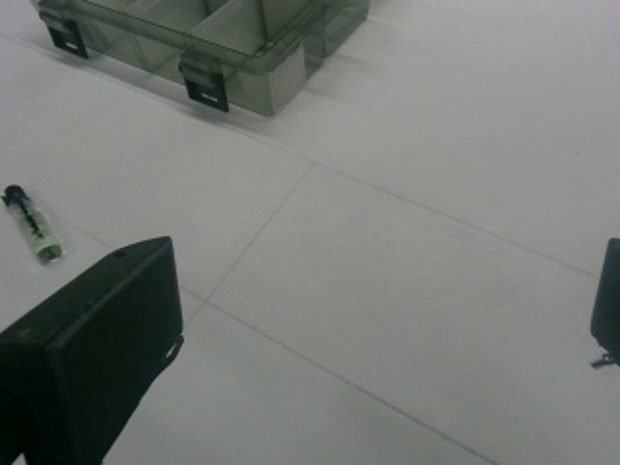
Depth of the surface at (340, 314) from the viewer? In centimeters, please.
The depth is 18.2 cm.
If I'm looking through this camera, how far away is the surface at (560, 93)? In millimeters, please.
247 mm or so.
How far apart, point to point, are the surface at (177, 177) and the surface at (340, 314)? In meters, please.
About 0.118 m, straight-line.
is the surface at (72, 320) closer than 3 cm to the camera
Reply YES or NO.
NO
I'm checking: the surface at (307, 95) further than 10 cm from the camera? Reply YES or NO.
YES
